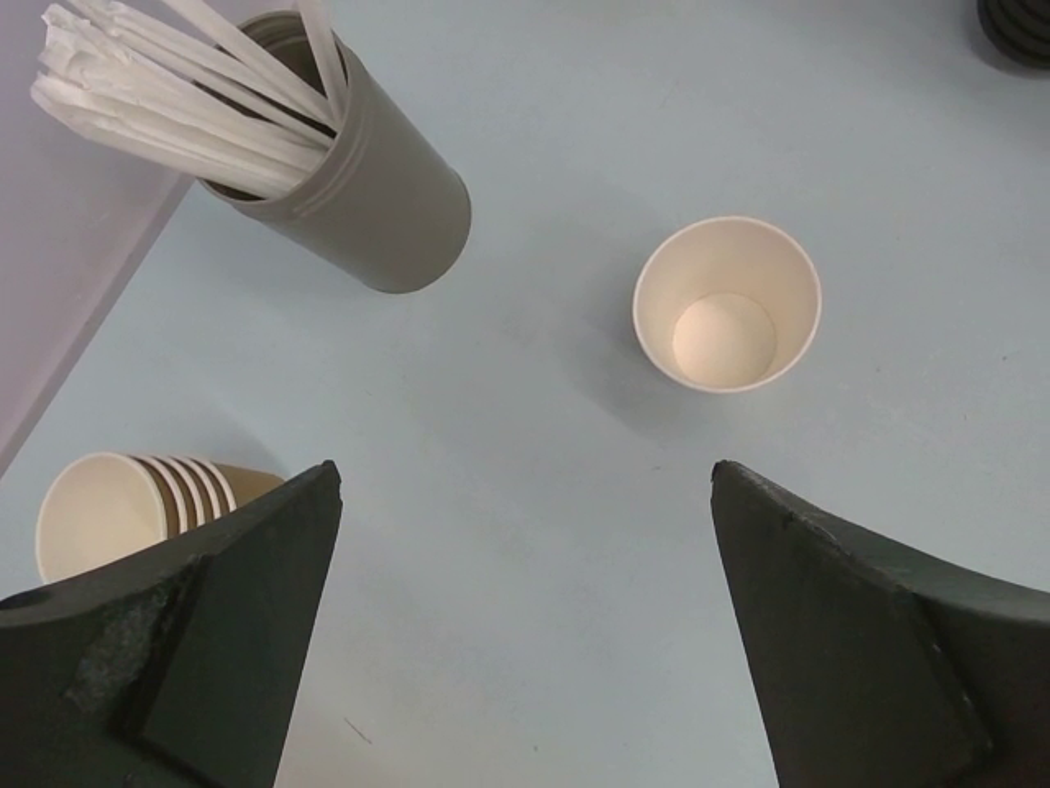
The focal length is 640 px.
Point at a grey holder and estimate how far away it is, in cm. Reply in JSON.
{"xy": [384, 209], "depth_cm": 36.4}
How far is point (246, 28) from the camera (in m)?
0.336
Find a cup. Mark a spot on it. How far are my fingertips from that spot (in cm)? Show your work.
Where the fingertips would meet: pixel (522, 475), depth: about 14.9 cm
Cup: pixel (727, 294), depth: about 39.6 cm
Ahead = object depth - fingertip depth = 39.6 - 14.9 = 24.7 cm
Right of the fingertips: about 12.4 cm
Down from the fingertips: about -8.2 cm
Straight-line distance = sqrt(ahead^2 + right^2 + down^2) = sqrt(24.7^2 + 12.4^2 + (-8.2)^2) = 28.8 cm
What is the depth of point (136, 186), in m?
0.529
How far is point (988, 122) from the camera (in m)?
0.369
